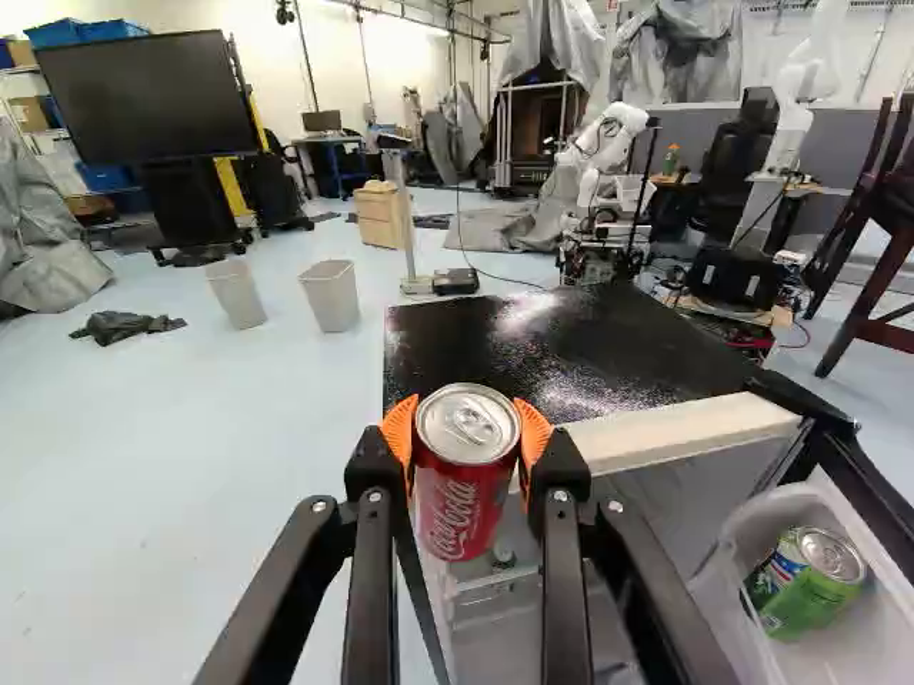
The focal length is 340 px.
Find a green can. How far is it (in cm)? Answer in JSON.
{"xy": [814, 574], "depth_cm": 28.0}
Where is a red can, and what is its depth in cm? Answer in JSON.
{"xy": [467, 424], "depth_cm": 17.8}
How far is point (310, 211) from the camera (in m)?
5.389
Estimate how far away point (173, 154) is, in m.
2.801
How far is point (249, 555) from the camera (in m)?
1.032
